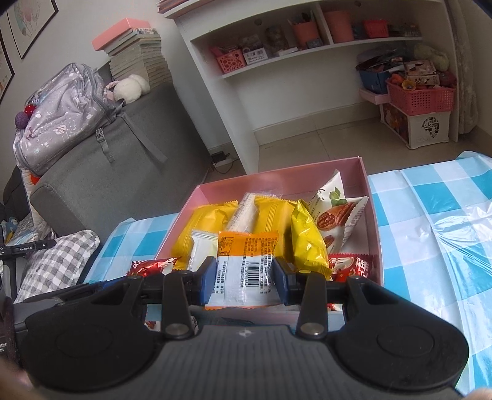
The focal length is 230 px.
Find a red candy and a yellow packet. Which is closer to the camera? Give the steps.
Red candy: at (144, 268), depth ≈ 23.1 cm
Yellow packet: at (308, 243), depth ≈ 18.2 cm
Depths: 18.2 < 23.1
Closer: yellow packet
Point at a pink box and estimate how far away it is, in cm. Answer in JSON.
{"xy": [298, 182], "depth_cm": 30.8}
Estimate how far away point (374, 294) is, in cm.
7.3
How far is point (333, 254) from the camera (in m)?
0.190
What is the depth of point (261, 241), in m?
0.153
